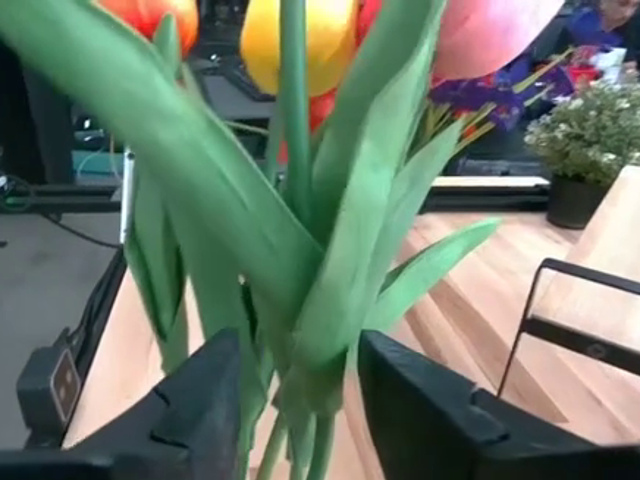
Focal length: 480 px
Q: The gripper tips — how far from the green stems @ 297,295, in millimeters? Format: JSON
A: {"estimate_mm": 12}
